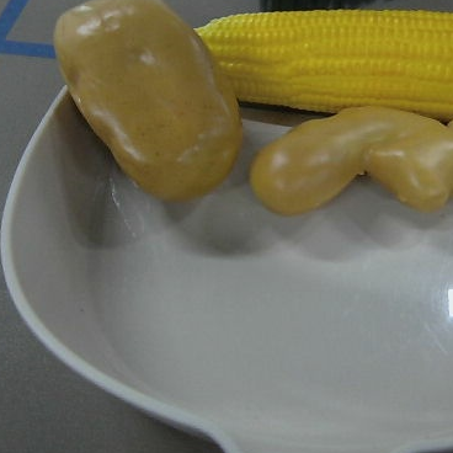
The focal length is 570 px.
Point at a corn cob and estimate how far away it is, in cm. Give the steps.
Position in the image: (442, 65)
Opposite edges: (391, 106), (396, 10)
Size in the image = sqrt((396 - 391)^2 + (106 - 10)^2) = 96 px
Physical size: about 4.5 cm
Depth = focal length * physical size / size in the image = 570 * 4.5 / 96 = 26.7 cm
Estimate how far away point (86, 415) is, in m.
0.201
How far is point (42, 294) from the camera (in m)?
0.195
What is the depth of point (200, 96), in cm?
22.0
